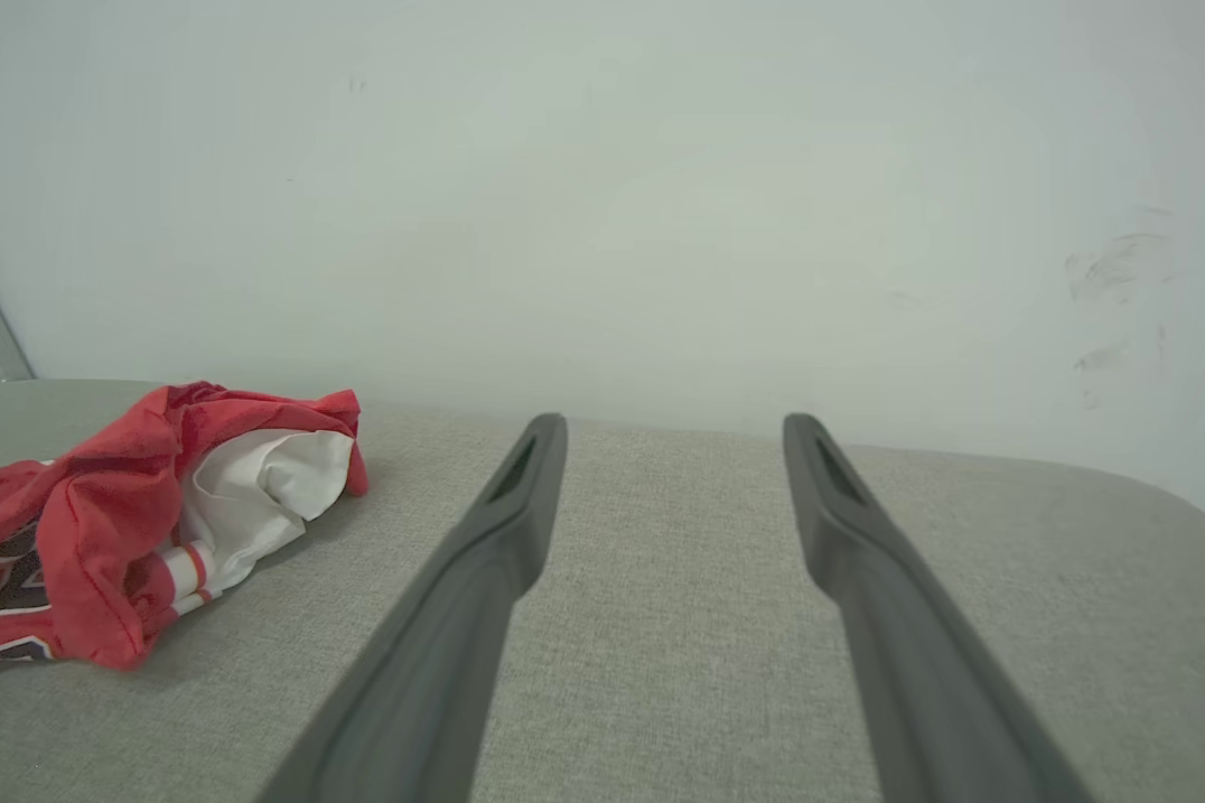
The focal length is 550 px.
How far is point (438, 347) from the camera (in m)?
0.650
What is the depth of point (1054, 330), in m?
0.544
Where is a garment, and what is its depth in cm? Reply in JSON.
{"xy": [81, 572], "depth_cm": 19.2}
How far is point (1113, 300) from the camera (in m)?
0.525
